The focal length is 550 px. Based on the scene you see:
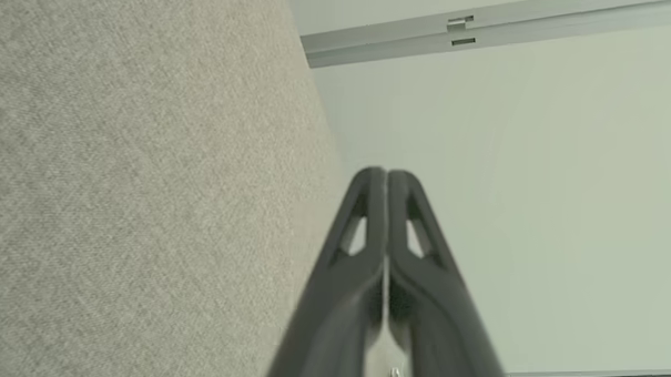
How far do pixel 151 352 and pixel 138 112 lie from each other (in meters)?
0.09

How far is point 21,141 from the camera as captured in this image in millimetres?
160

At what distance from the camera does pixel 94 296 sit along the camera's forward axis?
0.19 meters

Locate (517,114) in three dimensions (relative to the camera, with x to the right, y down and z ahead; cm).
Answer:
(28.5, -11.6, 81.8)

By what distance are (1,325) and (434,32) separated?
26.50 inches

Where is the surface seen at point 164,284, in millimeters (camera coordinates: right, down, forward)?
(-67, 38, 220)

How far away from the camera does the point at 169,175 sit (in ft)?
0.74

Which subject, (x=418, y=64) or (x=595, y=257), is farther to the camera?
(x=595, y=257)

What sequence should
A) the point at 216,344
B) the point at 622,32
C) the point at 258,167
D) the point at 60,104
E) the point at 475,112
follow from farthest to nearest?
the point at 475,112 > the point at 622,32 > the point at 258,167 > the point at 216,344 > the point at 60,104

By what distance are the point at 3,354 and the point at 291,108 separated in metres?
0.24

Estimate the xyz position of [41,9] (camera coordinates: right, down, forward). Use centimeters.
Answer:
(-9.0, -5.5, 16.7)

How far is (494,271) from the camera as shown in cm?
108.1

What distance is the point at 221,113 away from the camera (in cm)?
26.7

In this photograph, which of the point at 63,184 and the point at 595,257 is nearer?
the point at 63,184

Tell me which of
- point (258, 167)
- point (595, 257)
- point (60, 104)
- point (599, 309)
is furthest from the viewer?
point (599, 309)

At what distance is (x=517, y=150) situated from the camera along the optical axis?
0.86 metres

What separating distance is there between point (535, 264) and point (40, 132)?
102.6 centimetres

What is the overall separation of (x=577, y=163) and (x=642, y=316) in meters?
0.51

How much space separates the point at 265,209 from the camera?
31.0 cm

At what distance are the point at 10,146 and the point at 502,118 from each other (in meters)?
0.76

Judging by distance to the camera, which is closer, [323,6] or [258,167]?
[258,167]

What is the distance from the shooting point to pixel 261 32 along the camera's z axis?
32.3 cm

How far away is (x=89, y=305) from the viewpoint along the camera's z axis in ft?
0.60
